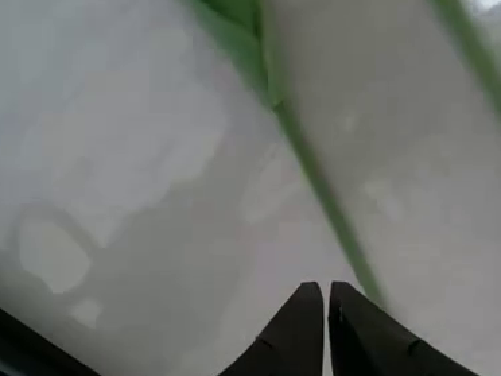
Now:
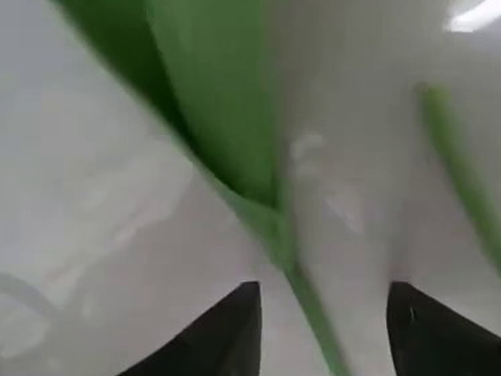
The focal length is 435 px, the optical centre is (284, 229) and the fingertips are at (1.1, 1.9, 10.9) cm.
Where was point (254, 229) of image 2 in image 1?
[245, 70]
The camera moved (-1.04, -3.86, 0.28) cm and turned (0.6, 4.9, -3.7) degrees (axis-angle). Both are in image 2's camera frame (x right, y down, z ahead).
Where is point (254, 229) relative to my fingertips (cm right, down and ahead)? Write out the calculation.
Match in image 1: (245, 70)
Lens distortion: small
Without the rotation = (245, 70) rotated by (-0.6, -4.9, 3.7) degrees = (218, 70)
Disparity in y = 70 − 229 = -159 px
Pixels from centre = 70 − 229 = -159 px
Depth = (focal length × move down − pixels from centre × move ahead) / disparity = (435 × (-3.86) − (-159) × 0.28) / (-159) = (-1679.1 − (-44.52)) / (-159) = -1634.58 / (-159) = 10.3 cm
Right of the camera = (x − centre x) × depth / focal length = (254 − 284) × 10.3 / 435 = -0.7 cm
Down from the camera = (y − centre y) × depth / focal length = (229 − 229) × 10.3 / 435 = 0.0 cm
Offset = (right, down, depth) − fingertips = (-0.7, 0.0, 10.3) − (1.1, 1.9, 10.9) = (-1.8, -1.9, -0.6) cm
Is that point where the fingertips would close? no
